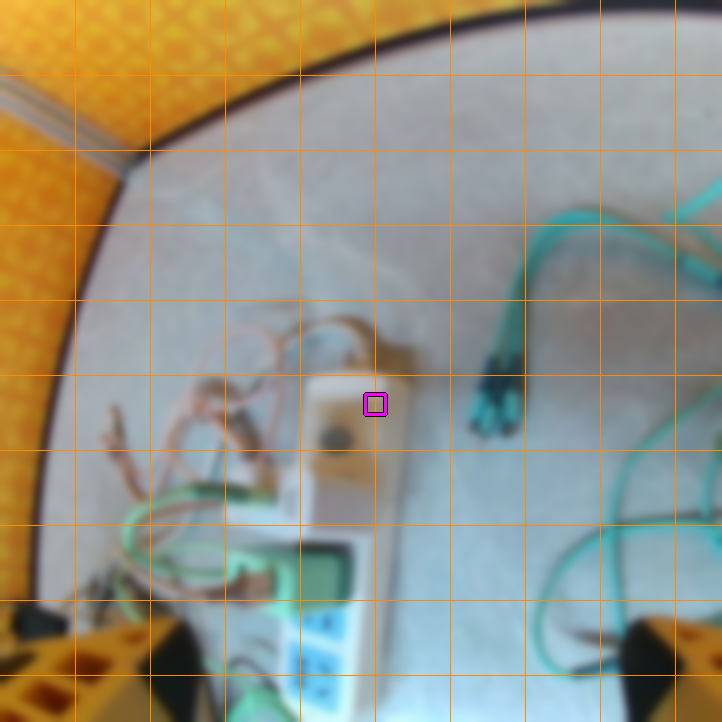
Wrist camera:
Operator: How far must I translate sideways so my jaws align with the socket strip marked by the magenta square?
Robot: 2.0cm left
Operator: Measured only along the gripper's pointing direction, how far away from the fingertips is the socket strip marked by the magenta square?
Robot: 15.4cm
